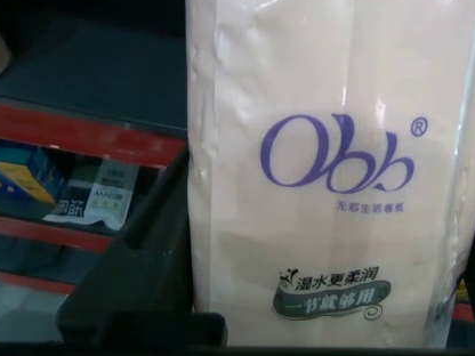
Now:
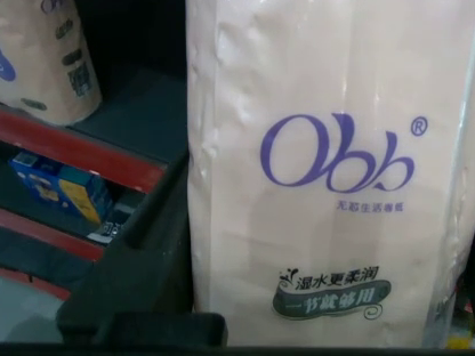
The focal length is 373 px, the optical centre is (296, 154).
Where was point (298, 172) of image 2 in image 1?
moved
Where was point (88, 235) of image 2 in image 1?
[44, 217]
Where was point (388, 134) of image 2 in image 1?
moved
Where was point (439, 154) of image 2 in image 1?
moved
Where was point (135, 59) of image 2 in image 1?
[46, 7]
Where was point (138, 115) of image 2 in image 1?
[59, 68]
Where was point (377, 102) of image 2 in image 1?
moved
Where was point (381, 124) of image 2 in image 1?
moved
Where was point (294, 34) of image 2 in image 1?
moved
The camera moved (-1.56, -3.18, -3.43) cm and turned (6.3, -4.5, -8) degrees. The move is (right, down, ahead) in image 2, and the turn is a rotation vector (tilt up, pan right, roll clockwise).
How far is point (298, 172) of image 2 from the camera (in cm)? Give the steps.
In image 1: it moved, so can't triangulate
Depth by eye: about 7.4 cm
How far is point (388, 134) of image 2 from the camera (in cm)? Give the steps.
In image 1: it moved, so can't triangulate
Depth by eye: about 7.3 cm
